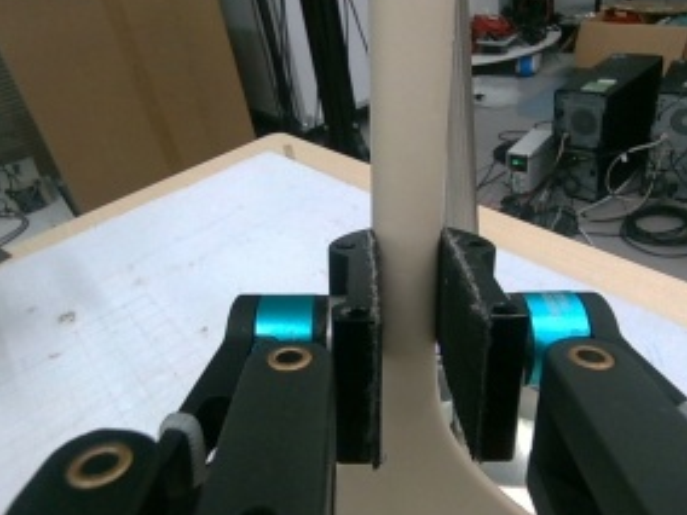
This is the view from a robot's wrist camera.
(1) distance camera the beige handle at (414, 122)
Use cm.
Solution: 9.7 cm
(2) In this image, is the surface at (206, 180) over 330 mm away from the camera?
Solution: yep
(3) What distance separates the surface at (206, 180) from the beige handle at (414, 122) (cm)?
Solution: 66.7 cm
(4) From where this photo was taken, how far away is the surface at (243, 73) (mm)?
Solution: 2409 mm
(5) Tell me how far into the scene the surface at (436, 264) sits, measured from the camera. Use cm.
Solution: 11.1 cm
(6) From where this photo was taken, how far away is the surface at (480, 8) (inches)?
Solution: 117.5 in
